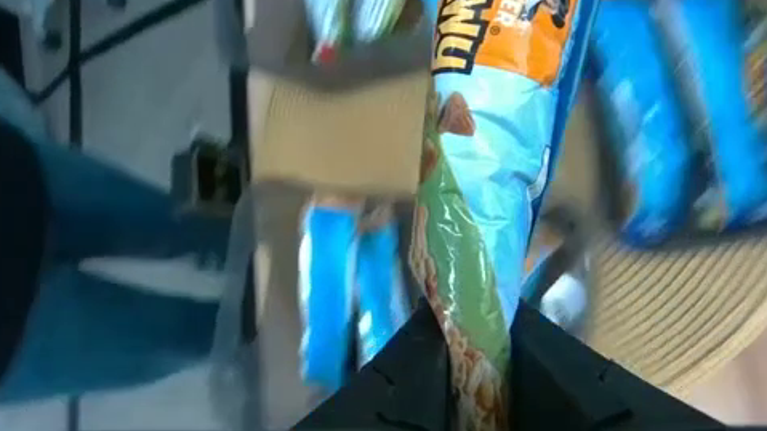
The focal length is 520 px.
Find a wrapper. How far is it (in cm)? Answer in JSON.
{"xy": [631, 64], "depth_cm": 25.6}
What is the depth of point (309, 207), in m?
0.303
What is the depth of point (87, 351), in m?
0.682
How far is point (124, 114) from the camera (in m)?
1.872
